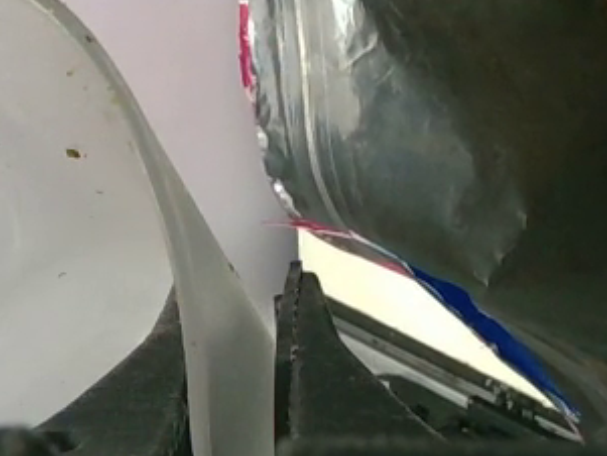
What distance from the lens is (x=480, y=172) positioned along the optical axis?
25.3 centimetres

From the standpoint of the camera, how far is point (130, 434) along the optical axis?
0.08m

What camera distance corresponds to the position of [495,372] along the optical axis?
627mm

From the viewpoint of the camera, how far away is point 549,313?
0.24m

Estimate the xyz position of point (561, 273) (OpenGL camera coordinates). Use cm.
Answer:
(8.7, -1.5, -26.9)

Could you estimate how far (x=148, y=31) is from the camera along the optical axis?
0.72 m

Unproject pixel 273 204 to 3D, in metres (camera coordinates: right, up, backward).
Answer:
(-0.032, 0.025, -0.844)

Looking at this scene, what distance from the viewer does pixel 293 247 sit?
0.87m

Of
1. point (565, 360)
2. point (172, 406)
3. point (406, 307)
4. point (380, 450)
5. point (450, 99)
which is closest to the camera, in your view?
point (380, 450)

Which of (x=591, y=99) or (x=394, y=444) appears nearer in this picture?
(x=394, y=444)

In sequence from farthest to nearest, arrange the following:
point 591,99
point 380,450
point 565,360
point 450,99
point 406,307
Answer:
point 406,307, point 591,99, point 450,99, point 565,360, point 380,450

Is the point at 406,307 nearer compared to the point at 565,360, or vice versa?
the point at 565,360

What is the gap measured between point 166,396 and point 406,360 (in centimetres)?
64.2

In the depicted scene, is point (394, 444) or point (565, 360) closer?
point (394, 444)

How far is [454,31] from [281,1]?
0.216ft

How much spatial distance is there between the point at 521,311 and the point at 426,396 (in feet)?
1.53

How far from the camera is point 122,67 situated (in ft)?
2.34

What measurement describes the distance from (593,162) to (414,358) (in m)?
0.44

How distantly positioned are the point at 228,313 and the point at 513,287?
0.512ft

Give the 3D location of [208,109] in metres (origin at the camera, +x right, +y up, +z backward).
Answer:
(-0.093, 0.116, -0.774)

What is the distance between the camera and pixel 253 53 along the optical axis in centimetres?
22.4

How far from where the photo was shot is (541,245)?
26.6 cm

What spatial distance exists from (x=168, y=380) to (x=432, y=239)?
0.16 m
